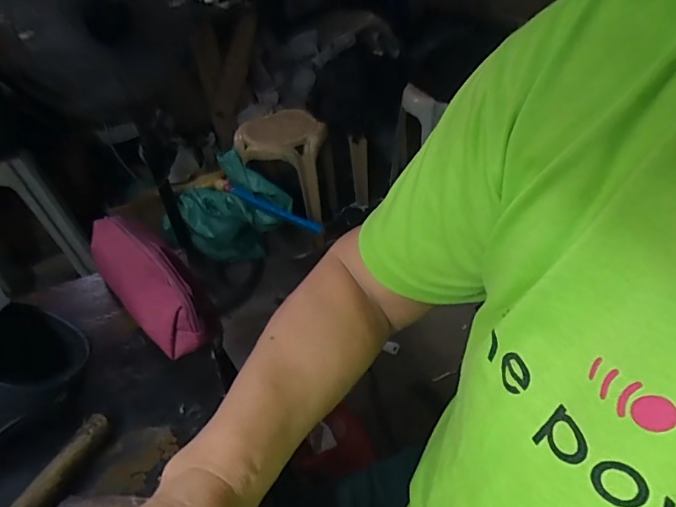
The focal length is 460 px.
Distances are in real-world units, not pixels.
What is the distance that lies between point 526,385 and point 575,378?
2.5cm

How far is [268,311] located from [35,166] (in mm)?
889

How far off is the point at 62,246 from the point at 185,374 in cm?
138.2

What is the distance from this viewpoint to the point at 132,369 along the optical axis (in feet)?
1.47

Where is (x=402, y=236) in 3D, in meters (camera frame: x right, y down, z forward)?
(0.041, -0.011, 0.292)

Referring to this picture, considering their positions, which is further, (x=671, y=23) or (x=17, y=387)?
(x=17, y=387)

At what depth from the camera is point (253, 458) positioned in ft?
0.84

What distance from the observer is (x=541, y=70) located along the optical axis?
20.2 centimetres

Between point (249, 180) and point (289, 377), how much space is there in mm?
1276

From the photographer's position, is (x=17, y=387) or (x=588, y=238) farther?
(x=17, y=387)

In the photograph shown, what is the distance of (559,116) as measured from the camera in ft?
0.65

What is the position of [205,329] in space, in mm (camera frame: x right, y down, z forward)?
(-129, 74, 446)

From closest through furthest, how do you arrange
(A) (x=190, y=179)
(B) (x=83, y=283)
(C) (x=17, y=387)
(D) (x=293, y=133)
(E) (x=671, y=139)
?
1. (E) (x=671, y=139)
2. (C) (x=17, y=387)
3. (B) (x=83, y=283)
4. (D) (x=293, y=133)
5. (A) (x=190, y=179)

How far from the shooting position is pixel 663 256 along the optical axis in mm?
169

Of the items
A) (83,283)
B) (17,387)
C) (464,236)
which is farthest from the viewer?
(83,283)

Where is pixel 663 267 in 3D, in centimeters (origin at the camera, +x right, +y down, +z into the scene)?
(12.0, 0.5, 16.9)

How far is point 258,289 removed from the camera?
61.82 inches

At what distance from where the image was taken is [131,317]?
50.1 cm

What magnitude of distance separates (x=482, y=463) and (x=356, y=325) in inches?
5.12

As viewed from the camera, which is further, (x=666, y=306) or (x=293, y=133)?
(x=293, y=133)

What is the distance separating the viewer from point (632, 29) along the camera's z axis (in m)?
0.18

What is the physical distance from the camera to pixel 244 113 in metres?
1.83

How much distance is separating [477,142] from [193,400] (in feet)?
1.07
